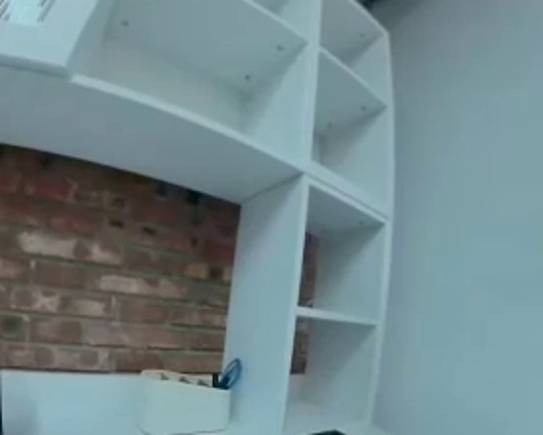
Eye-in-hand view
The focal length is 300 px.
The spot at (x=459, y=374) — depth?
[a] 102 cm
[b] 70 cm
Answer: b
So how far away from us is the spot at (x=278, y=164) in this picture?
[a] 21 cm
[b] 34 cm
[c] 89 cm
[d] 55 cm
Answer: d
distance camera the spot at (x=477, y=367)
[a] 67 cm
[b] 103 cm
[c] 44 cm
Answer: a
